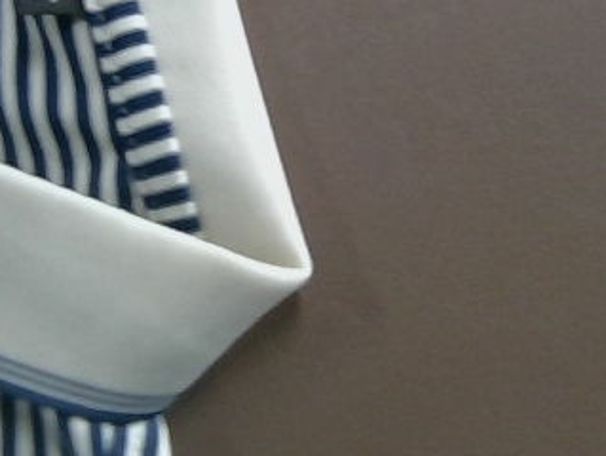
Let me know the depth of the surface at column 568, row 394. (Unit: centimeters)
19.4 cm
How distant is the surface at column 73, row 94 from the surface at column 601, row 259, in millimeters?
121 mm
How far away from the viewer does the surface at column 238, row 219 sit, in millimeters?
186 mm
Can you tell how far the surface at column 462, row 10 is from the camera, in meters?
0.197 m
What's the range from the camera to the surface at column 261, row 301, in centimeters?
18.5 cm
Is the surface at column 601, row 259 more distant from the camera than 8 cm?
yep
